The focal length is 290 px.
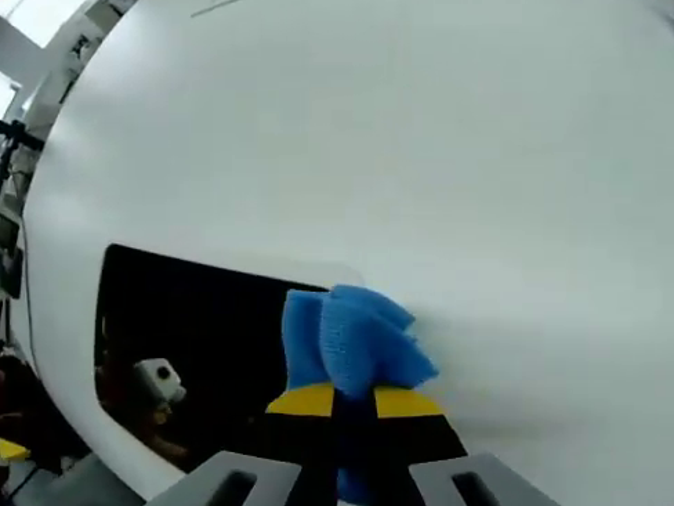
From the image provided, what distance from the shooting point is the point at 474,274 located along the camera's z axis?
0.14 metres

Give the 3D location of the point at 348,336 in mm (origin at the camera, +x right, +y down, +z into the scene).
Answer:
(4, 30, 103)

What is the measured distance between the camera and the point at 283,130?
181mm

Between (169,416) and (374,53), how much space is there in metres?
0.30

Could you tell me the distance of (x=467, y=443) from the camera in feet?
0.40

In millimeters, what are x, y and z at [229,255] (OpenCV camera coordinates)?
(-66, 1, 172)

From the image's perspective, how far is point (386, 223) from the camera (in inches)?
6.03

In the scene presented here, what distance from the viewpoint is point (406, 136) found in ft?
0.52

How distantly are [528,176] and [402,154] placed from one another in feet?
0.25

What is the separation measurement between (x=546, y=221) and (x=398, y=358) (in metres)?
0.11

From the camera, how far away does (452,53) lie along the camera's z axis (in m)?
0.16

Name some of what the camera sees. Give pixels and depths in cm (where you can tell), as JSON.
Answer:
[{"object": "cloth", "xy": [351, 333], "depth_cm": 10.3}, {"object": "mirror", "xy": [192, 331]}]

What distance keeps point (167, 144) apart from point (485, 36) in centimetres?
27.9

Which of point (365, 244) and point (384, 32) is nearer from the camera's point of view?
point (365, 244)

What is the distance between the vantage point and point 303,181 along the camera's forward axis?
0.556 feet

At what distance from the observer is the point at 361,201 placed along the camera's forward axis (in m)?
0.16

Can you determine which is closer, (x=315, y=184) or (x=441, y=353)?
(x=441, y=353)

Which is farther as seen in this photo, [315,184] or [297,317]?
[315,184]
